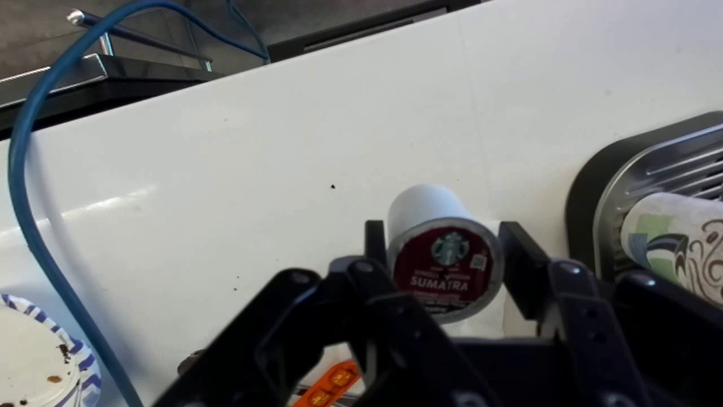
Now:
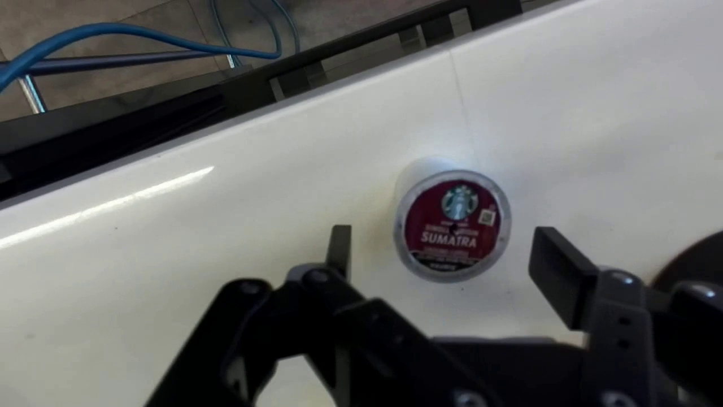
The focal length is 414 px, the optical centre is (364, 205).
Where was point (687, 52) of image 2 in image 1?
[590, 27]
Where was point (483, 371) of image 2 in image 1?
on the gripper
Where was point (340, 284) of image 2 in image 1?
on the gripper
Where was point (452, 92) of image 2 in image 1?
[459, 40]
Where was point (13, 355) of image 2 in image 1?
[121, 230]
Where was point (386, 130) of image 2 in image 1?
[417, 63]
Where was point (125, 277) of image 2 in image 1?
[224, 164]
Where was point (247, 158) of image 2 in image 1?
[326, 76]
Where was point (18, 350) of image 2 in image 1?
[126, 226]
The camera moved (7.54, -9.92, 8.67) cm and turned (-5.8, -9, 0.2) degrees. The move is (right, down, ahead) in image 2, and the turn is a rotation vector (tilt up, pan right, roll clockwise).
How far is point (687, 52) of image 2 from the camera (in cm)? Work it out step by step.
In image 1: (590, 27)
Lens distortion: small
With the camera's turn undone = (590, 27) rotated by (5.8, 9, -0.2) degrees = (699, -50)
Disparity in y = -50 - 52 = -102 px
Pixels from centre = -50 - 205 = -255 px
Depth = (focal length * move down - pixels from centre * move ahead) / disparity = (414 * (-9.92) - (-255) * 8.67) / (-102) = (-4106.88 - (-2210.85)) / (-102) = -1896.03 / (-102) = 18.6 cm
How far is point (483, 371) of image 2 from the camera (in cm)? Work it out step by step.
In image 1: it moves with the camera, so can't triangulate
Depth ~ 8.6 cm
